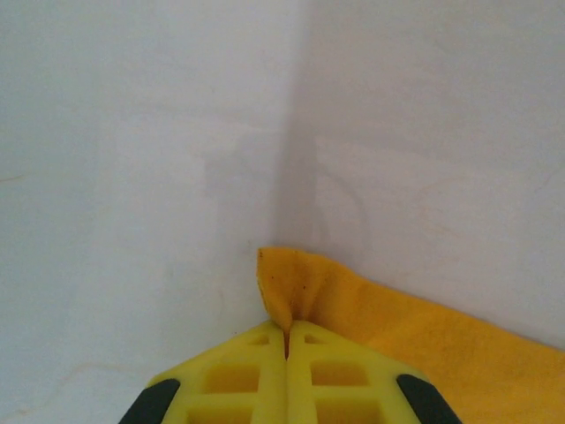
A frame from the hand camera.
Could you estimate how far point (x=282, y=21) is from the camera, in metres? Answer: 0.084 m
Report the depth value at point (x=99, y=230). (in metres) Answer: 0.086 m
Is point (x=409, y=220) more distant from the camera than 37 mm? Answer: Yes
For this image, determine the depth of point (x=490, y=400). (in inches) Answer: 3.8 in
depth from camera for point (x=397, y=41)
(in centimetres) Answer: 8.6 cm
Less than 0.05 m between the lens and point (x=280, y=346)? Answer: No
